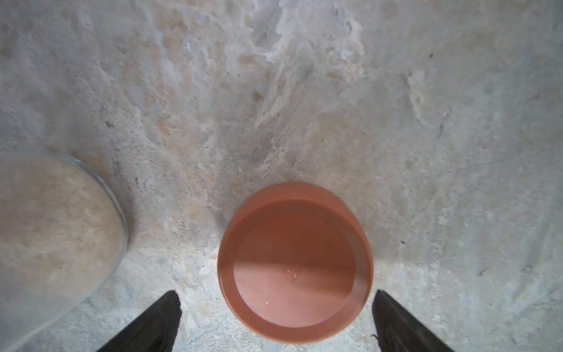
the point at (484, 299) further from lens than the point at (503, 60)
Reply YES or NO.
YES
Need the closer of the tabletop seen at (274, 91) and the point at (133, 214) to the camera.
tabletop seen at (274, 91)
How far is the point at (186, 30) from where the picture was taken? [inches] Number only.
4.1
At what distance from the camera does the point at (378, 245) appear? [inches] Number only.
4.6
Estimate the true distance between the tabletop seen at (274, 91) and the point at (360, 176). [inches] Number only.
2.5
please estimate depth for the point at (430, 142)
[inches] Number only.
4.1
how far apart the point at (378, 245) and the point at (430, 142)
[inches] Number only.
2.3
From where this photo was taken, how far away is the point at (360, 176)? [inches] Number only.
4.3
